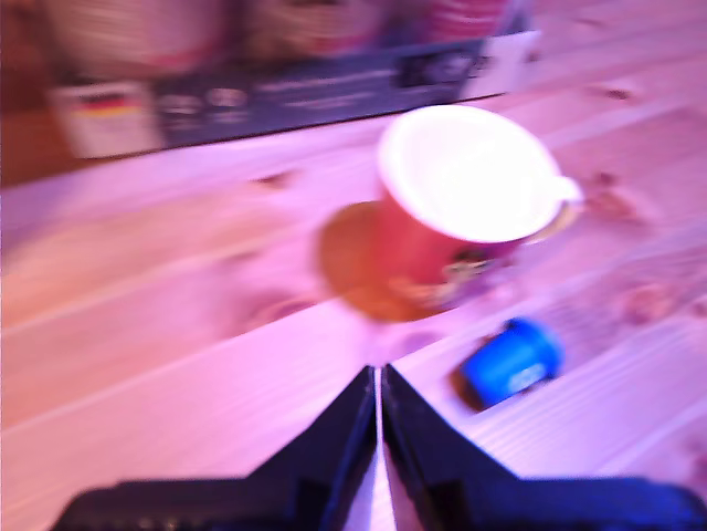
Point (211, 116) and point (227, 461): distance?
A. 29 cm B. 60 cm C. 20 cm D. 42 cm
C
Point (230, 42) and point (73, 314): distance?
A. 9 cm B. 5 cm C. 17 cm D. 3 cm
C
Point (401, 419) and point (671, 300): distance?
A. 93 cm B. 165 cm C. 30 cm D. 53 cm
C
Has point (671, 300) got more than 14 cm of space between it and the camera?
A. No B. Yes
B
